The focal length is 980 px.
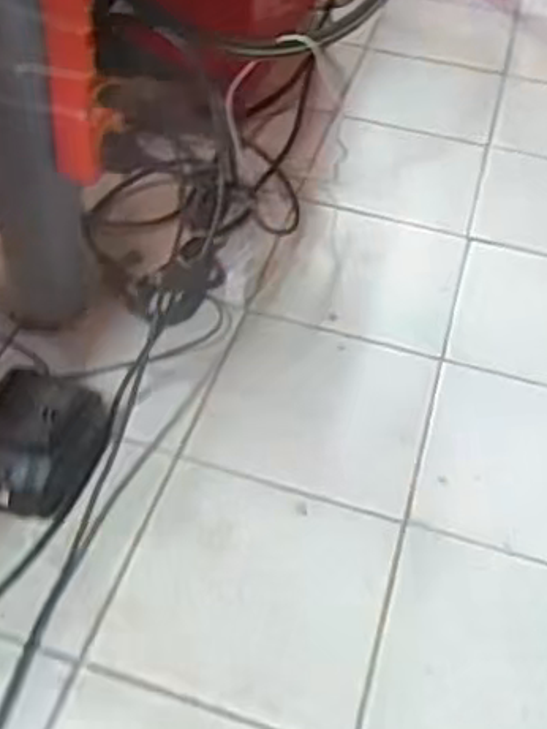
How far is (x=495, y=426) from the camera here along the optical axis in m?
0.904

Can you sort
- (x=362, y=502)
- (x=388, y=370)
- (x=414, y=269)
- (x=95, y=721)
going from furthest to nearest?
(x=414, y=269)
(x=388, y=370)
(x=362, y=502)
(x=95, y=721)

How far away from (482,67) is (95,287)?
690 mm

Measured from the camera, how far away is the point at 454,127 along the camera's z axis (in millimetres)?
1238

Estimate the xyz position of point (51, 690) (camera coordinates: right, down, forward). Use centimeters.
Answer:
(-15.4, 22.2, 69.5)

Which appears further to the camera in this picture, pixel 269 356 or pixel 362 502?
pixel 269 356

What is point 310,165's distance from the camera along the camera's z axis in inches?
45.29

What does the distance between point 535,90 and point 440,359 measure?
0.550 metres

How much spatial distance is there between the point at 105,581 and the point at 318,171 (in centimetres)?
57.5

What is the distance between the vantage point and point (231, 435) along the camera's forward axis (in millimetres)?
872

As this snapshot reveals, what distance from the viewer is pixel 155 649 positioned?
72.9cm

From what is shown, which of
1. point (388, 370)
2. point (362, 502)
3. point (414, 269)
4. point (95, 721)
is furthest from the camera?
point (414, 269)

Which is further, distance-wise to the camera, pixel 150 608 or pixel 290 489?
pixel 290 489

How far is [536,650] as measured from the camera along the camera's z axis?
76.0 centimetres

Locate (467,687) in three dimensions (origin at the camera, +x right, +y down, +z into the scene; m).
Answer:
(0.137, 0.228, 0.736)

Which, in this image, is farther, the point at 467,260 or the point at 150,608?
the point at 467,260

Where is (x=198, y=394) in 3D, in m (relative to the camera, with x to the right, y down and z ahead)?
(-0.069, 0.026, 0.901)

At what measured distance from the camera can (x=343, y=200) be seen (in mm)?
1113

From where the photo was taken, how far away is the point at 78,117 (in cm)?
75.9

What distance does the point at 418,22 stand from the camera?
142.4 centimetres

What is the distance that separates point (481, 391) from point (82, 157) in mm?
424

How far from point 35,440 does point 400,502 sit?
30.2cm

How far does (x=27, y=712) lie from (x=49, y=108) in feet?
1.439
